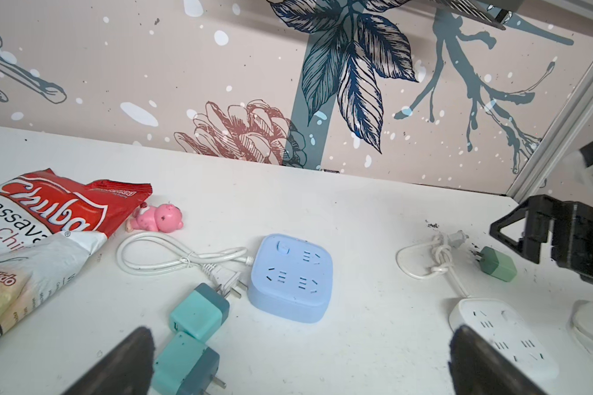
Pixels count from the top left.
### Tell me the width of the blue cube socket at <291, 269> in the real world. Give it in centimeters.
9.6 centimetres

### Which is at less depth: the power strip at <487, 315> or the blue socket block at <199, 315>?
the blue socket block

### How wide do my fingers need to spread to hold the blue socket block at <199, 315> (centimeters)?
4.3 centimetres

